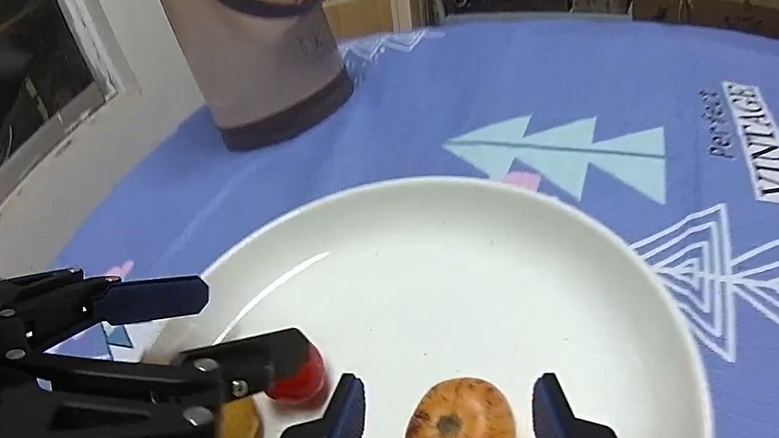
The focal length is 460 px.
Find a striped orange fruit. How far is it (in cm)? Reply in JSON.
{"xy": [461, 436], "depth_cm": 14.3}
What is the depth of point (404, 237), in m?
0.24
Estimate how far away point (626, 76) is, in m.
0.36
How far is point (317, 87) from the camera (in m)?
0.41
